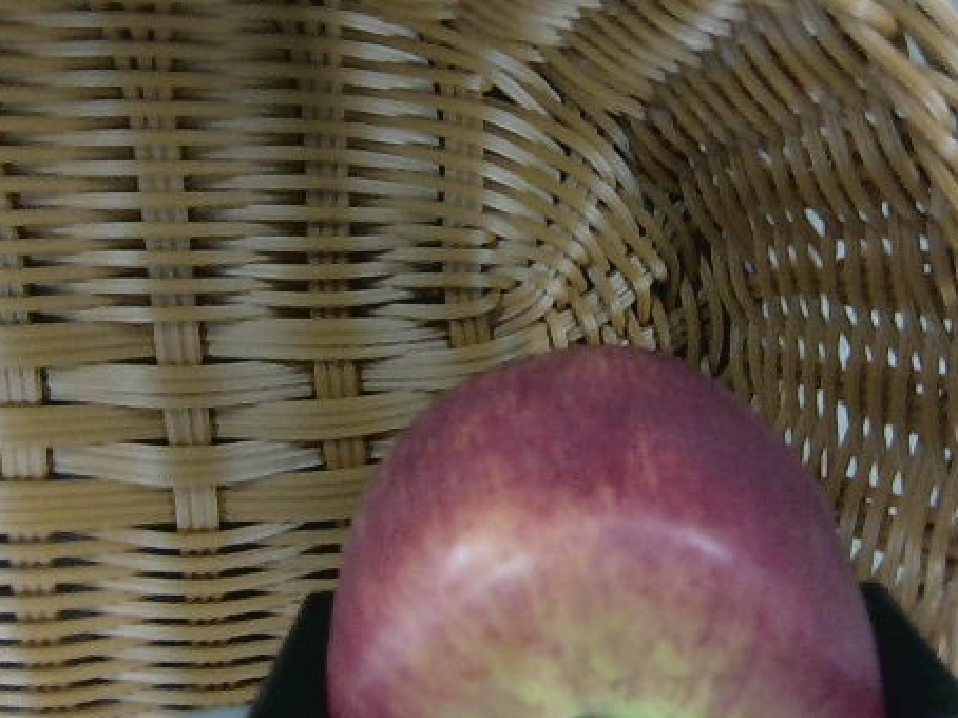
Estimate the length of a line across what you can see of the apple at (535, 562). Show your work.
Actual size ~ 7.4 cm
Endpoints: (345, 562), (847, 562)
Apparent size = 847 - 345 = 502 px
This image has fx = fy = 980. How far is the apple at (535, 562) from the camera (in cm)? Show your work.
Distance = focal length * actual size / apparent size = 980 * 7.4 / 502 = 14.4 cm
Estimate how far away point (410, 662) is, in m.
0.132
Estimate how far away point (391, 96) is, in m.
0.200
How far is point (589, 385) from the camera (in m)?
0.156
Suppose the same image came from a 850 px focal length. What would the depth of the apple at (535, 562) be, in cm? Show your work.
Distance = focal length * actual size / apparent size = 850 * 7.4 / 502 = 12.5 cm
